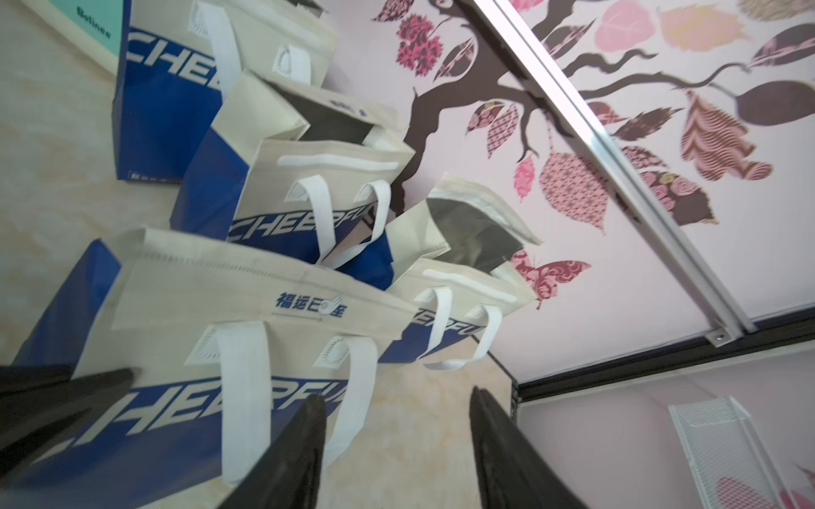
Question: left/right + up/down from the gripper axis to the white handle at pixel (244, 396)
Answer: 85 mm to the left / 52 mm down

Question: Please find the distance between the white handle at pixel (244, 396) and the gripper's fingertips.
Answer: 109 mm

